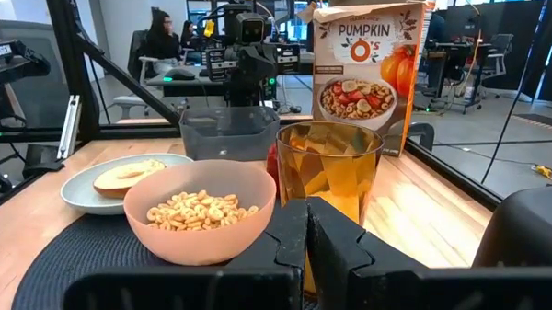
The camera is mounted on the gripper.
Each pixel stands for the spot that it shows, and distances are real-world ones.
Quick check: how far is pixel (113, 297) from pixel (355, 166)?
My estimate is 0.199 m.

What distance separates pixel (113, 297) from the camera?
About 0.035 m from the camera.

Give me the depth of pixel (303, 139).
Depth: 0.281 m.

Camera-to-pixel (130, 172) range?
Estimated at 0.477 m.

